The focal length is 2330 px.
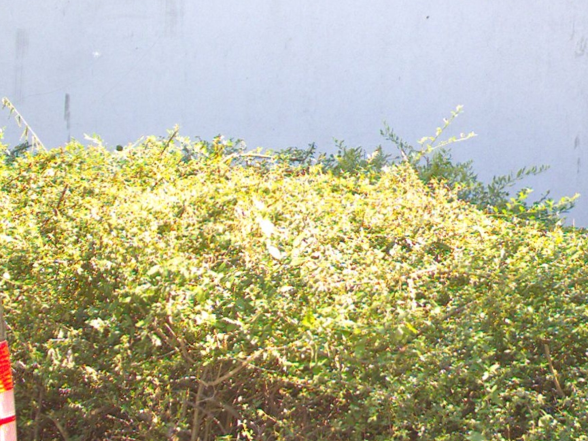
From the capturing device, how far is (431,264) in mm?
5462

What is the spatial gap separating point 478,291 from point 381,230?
726 millimetres

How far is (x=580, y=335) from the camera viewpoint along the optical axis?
5237 millimetres

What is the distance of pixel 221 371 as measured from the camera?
5.12m

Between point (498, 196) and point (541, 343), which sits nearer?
point (541, 343)

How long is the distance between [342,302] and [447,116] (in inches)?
107

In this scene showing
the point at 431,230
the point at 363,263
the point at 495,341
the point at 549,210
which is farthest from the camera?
the point at 549,210

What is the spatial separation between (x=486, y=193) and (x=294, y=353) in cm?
268

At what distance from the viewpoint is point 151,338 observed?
520 cm

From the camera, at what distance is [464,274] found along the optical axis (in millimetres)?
5538

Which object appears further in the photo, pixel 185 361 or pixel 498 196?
pixel 498 196

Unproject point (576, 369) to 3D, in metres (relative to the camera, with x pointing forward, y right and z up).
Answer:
(5.13, 0.62, -0.33)

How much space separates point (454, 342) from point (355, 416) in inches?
15.1

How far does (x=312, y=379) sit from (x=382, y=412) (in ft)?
0.55

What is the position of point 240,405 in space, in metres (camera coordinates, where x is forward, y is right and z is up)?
(5.05, -0.12, -0.40)

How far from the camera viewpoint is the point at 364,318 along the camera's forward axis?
16.5 feet

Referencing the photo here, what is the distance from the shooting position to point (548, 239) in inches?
243

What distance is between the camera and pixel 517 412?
202 inches

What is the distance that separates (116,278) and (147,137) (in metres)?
3.29

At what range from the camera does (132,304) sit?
5.24 m

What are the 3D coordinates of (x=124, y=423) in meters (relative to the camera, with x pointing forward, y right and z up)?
(5.23, -0.38, -0.45)

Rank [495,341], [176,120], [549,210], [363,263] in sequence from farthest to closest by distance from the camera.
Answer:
[176,120]
[549,210]
[363,263]
[495,341]
